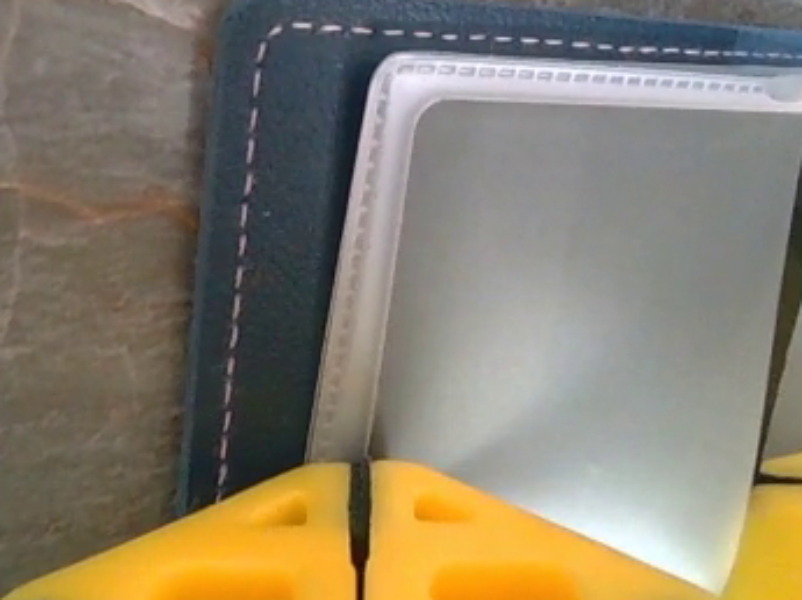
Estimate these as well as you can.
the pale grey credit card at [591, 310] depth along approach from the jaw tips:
1 cm
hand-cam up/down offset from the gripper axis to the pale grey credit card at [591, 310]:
2 cm up
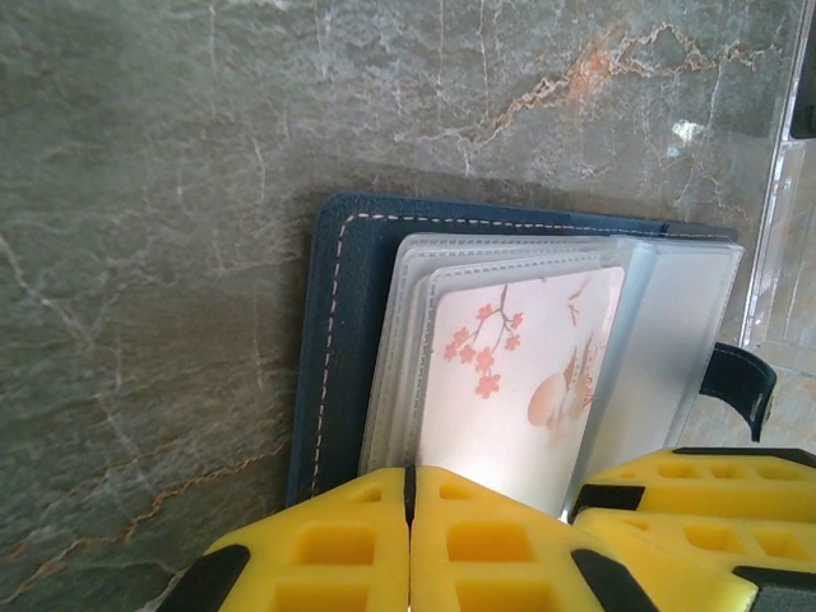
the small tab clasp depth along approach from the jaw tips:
8 cm
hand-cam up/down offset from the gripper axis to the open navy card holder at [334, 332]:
3 cm up
